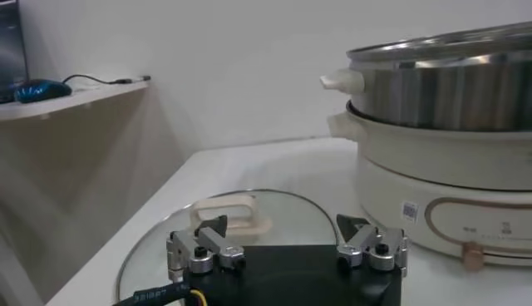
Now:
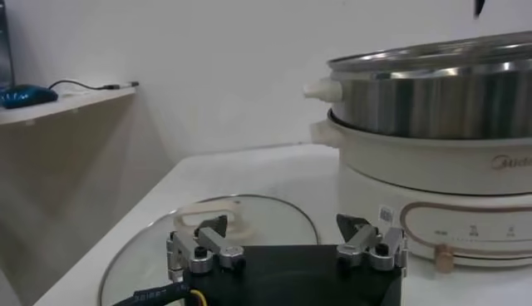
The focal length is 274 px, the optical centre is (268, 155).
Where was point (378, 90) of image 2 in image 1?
[402, 80]
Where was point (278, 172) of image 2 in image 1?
[291, 167]
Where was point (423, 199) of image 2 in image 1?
[451, 194]
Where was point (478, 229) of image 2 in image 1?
[511, 227]
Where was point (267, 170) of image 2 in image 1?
[280, 165]
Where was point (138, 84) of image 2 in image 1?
[150, 78]
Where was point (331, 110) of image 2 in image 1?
[350, 102]
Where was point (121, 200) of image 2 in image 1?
[133, 195]
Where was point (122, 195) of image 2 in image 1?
[134, 190]
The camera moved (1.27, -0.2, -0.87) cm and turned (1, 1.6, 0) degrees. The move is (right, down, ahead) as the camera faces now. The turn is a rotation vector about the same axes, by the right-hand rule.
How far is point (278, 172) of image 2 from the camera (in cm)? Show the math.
Match in image 1: (291, 167)
Lens distortion: small
With the camera's turn undone = (291, 167) rotated by (-1, -1.6, 0) degrees = (283, 172)
Disparity in x = 283 - 278 = 5 px, too small to triangulate
Estimated depth ≈ 58.3 cm
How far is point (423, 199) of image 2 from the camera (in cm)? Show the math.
Match in image 1: (451, 194)
Lens distortion: small
With the camera's turn undone = (451, 194) rotated by (-1, -1.6, 0) degrees = (441, 198)
Disparity in x = 441 - 423 = 18 px
Pixels from centre = 441 - 268 = 173 px
Depth = (focal length × move right - pixels from centre × move ahead) / disparity = (274 × 1.27 - 173 × (-0.87)) / 18 = (347.98 - (-150.51)) / 18 = 498.49 / 18 = 27.7 cm
